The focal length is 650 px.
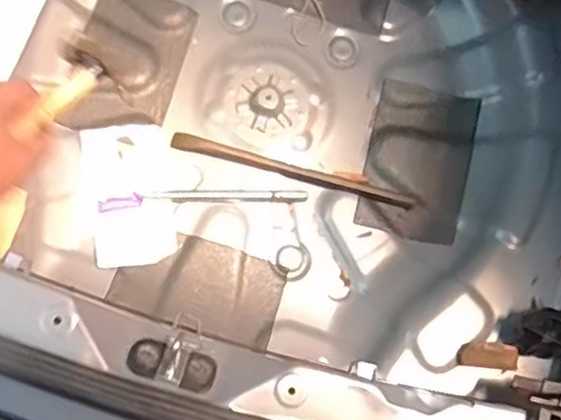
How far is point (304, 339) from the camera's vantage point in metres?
0.910

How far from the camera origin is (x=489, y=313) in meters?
0.873

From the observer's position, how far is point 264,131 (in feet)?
3.148

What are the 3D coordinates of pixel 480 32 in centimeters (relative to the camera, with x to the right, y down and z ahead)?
(28.8, -25.1, 101.0)

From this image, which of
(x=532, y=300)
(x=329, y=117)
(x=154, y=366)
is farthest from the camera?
(x=329, y=117)

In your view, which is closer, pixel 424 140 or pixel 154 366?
pixel 154 366

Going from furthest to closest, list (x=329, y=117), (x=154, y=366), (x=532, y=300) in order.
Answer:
(x=329, y=117), (x=532, y=300), (x=154, y=366)

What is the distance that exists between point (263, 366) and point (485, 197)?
421mm

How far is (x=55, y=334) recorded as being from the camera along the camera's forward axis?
2.249 feet

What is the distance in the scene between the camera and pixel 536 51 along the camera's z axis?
95.0 cm

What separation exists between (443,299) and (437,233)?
10.7cm

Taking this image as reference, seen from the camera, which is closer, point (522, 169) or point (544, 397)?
point (544, 397)

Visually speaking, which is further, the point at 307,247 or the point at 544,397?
the point at 307,247

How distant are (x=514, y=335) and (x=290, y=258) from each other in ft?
1.033

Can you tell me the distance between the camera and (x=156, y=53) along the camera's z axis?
98.1 cm

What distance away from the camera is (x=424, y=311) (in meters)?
0.882

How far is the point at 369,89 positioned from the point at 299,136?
127 millimetres

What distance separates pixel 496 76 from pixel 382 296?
359mm

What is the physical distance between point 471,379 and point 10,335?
570mm

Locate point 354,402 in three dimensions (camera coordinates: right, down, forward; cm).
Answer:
(8.2, 21.2, 70.4)

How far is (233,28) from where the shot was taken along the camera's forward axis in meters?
1.001

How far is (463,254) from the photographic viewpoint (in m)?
0.920

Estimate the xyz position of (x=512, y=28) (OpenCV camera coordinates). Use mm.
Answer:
(320, -246, 973)
